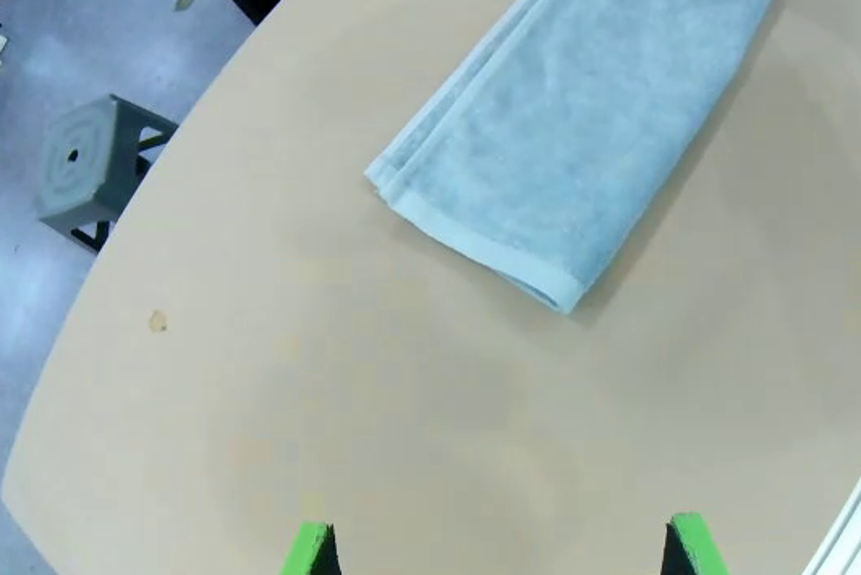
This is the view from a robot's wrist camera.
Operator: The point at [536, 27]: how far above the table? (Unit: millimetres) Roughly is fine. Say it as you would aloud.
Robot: zero millimetres
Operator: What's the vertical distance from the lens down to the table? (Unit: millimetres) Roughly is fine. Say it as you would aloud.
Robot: three hundred seventy-three millimetres
